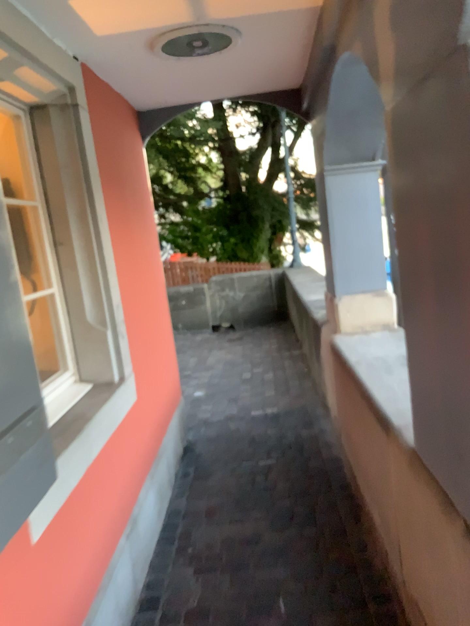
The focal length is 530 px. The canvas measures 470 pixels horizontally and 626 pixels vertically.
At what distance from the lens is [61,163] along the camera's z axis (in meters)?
2.19

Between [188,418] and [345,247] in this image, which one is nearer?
[345,247]

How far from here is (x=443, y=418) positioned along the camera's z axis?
1.20 metres

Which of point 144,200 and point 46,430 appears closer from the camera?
point 46,430

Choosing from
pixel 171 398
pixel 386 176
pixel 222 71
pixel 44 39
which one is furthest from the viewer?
pixel 171 398

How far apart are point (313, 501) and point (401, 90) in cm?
206

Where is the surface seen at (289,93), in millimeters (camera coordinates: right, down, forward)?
(332, -1290, 3189)

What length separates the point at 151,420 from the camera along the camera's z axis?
283 cm

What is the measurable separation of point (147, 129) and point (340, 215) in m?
1.27

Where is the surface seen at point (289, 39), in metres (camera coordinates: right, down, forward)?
(0.24, -1.17, 2.31)

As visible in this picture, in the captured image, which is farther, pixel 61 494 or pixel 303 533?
pixel 303 533

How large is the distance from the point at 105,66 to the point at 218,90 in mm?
773

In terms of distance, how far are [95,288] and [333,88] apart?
1390 mm

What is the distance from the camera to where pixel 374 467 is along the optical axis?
1.98 meters

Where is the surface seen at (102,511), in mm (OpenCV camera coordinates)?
(-470, 736, 1892)

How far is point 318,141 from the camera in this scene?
2.84m

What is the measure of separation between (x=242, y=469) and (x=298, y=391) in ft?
4.73

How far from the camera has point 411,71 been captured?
1121 millimetres

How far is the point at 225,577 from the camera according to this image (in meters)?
2.16

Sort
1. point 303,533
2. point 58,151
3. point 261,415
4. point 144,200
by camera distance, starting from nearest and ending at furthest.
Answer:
point 58,151, point 303,533, point 144,200, point 261,415

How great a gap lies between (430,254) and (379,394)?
102cm

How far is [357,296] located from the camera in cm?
307

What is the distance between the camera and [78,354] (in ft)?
7.40
